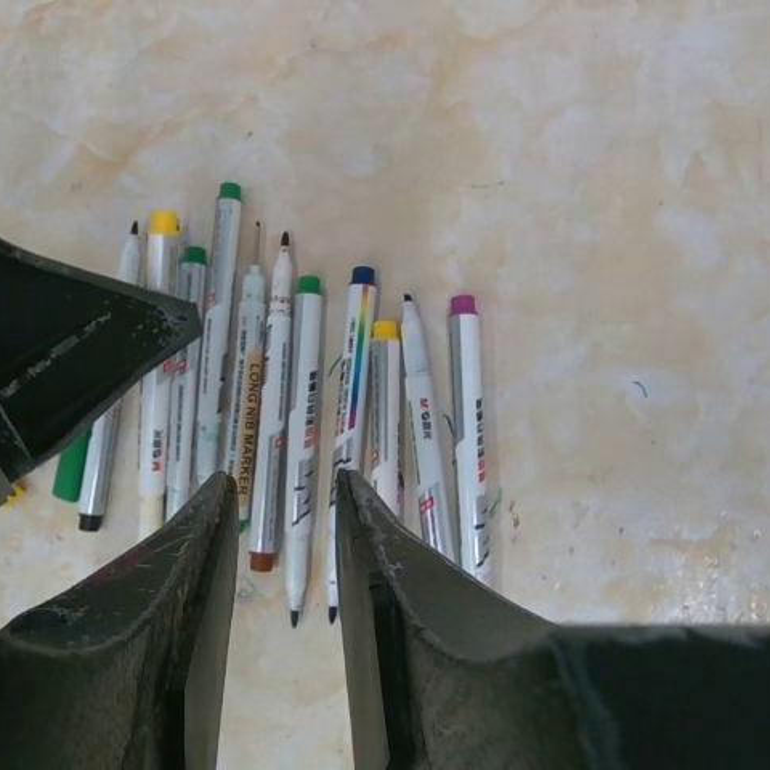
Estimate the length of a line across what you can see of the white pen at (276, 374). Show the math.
Physical size ≈ 13.6 cm
Edges: (260, 570), (288, 232)
Size in pixels = sqrt((288 - 260)^2 + (570 - 232)^2) = 339 px
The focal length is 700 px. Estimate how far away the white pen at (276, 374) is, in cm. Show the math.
Depth = focal length * physical size / size in pixels = 700 * 13.6 / 339 = 28.1 cm
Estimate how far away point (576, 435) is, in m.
0.246
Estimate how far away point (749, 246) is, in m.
0.238
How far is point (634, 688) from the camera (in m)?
0.033
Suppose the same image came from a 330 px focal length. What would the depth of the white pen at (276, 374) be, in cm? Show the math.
Depth = focal length * physical size / size in pixels = 330 * 13.6 / 339 = 13.2 cm
